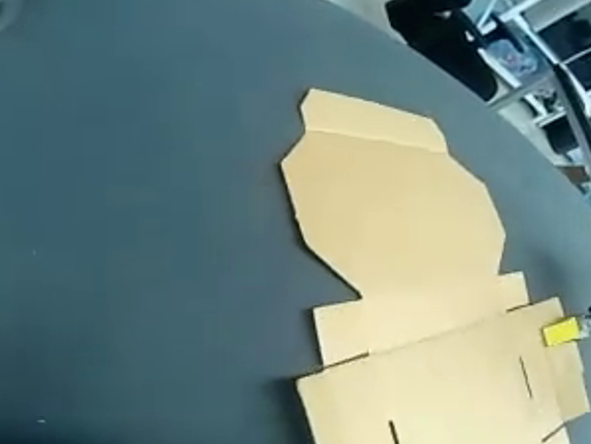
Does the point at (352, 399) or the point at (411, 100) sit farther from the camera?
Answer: Farther: the point at (411, 100)
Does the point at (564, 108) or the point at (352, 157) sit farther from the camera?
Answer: Farther: the point at (564, 108)
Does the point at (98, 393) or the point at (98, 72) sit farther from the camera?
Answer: Farther: the point at (98, 72)
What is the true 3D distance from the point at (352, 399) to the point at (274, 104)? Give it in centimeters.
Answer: Close to 22.6 centimetres.
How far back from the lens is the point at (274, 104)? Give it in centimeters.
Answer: Around 32.2 centimetres.
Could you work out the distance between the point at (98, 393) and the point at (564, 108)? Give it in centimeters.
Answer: About 182.8 centimetres apart.
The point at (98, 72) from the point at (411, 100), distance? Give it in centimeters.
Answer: It's about 32.5 centimetres.
